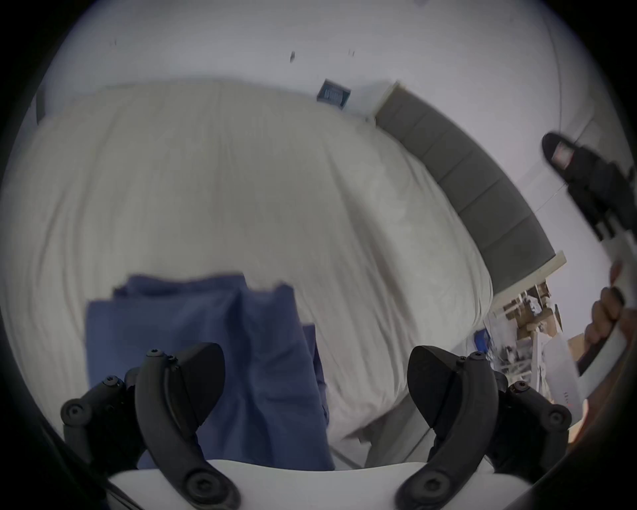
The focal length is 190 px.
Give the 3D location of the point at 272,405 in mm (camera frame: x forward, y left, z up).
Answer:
(139, 43, -141)

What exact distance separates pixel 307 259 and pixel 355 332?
0.12 metres

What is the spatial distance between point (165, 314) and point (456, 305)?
0.53 m

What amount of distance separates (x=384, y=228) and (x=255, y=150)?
0.985 ft

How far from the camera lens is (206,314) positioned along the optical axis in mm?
157

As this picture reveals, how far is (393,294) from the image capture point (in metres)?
0.29

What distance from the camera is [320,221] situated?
0.986 feet

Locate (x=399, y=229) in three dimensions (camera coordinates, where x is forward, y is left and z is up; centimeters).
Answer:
(40.1, -18.4, 5.9)

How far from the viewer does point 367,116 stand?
0.94m

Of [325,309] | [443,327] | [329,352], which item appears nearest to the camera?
[329,352]

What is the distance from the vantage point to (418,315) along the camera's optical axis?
0.30m

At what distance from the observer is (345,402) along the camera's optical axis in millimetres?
180

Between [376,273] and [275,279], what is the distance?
16.5 centimetres

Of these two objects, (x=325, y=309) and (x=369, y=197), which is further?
(x=369, y=197)

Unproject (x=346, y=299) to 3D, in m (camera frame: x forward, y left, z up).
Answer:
(0.252, -0.038, -0.059)

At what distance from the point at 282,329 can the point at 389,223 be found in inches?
12.57

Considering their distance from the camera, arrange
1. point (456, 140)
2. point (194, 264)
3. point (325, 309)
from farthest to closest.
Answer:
point (456, 140) > point (325, 309) > point (194, 264)

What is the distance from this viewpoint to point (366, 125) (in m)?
0.83

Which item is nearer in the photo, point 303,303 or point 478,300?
point 303,303

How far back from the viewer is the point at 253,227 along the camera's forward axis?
240 mm

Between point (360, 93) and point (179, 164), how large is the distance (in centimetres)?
115.1

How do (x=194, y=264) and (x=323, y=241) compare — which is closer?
(x=194, y=264)

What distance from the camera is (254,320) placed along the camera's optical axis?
0.579 ft
